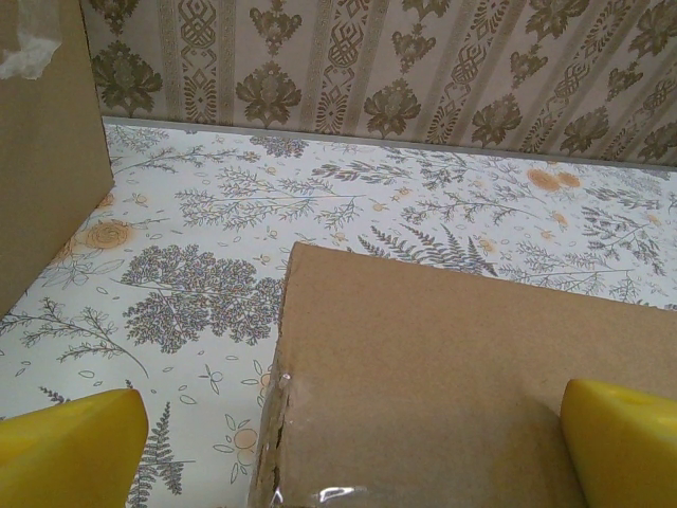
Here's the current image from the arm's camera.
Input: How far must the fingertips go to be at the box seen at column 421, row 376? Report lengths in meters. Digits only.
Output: 0.018
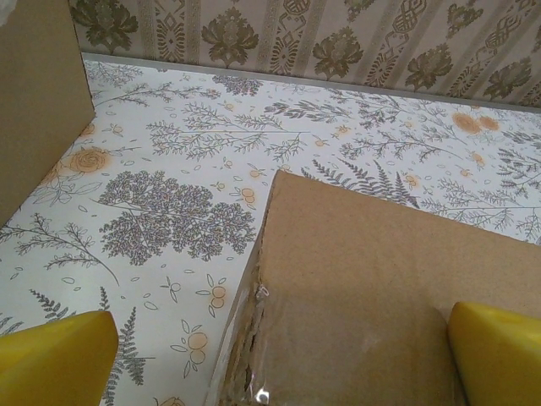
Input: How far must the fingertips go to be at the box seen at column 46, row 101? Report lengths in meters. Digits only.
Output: 0.248
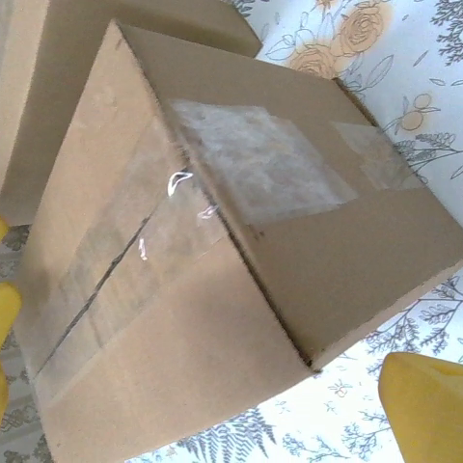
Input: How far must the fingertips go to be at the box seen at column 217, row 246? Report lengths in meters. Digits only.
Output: 0.033
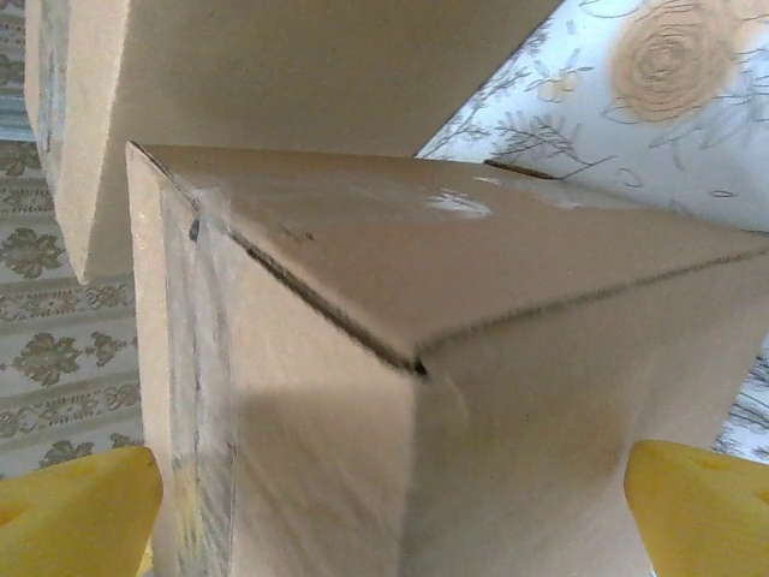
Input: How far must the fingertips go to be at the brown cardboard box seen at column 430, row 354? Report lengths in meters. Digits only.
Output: 0.051
